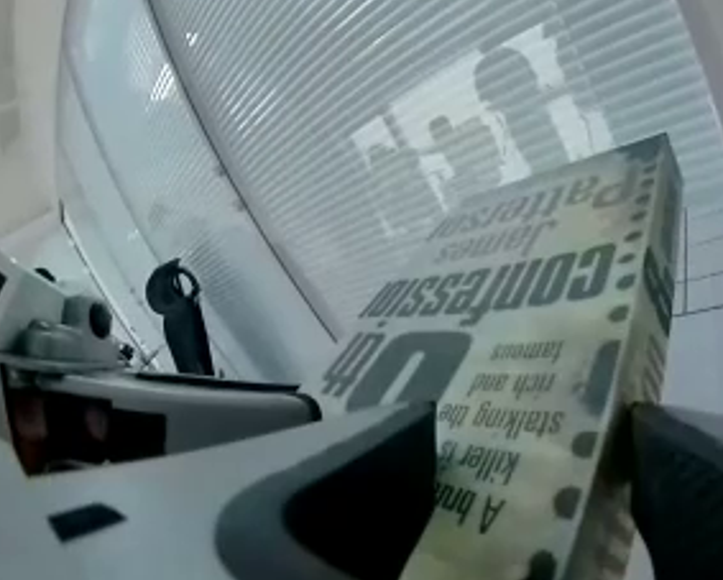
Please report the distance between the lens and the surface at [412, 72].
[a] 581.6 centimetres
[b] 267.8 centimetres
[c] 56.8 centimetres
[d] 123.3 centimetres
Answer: c
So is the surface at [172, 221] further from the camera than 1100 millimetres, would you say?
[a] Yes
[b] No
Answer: a
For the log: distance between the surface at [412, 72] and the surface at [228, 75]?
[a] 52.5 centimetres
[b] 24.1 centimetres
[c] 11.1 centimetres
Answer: a
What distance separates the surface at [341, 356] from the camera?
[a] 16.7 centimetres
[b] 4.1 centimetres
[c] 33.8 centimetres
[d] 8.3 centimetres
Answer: a
